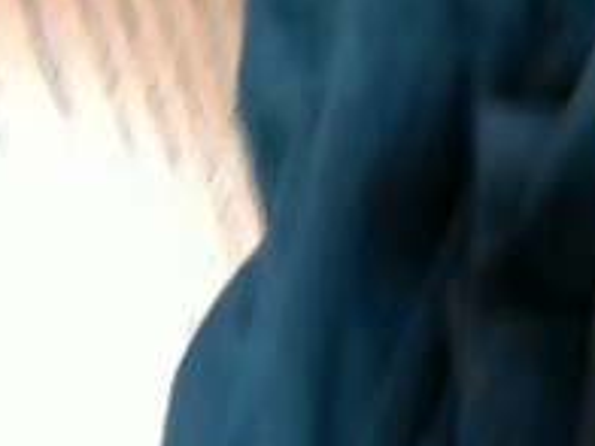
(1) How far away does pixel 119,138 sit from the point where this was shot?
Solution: ~174 millimeters
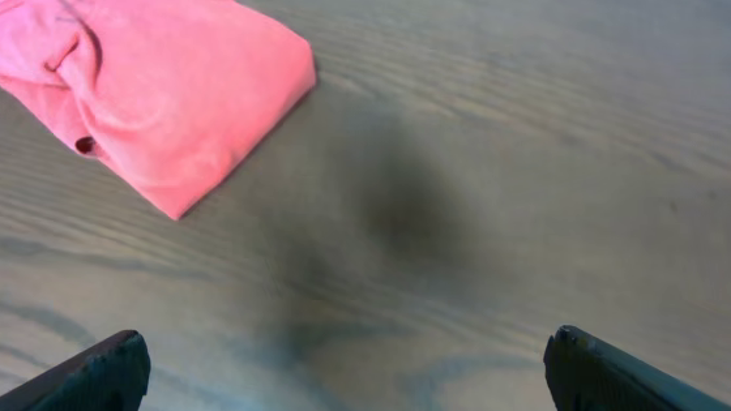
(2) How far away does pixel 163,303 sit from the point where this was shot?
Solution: ~280 millimeters
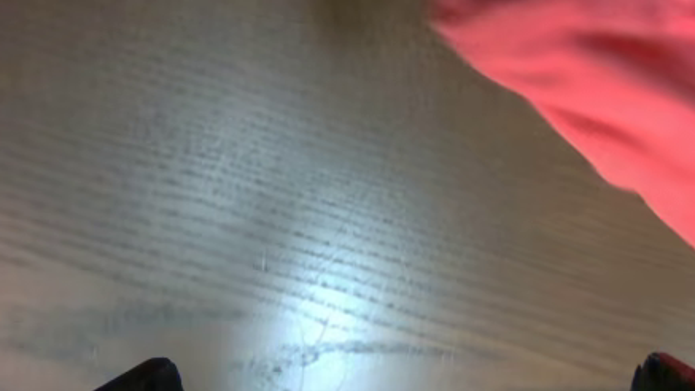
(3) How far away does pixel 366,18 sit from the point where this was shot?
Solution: ~193 millimeters
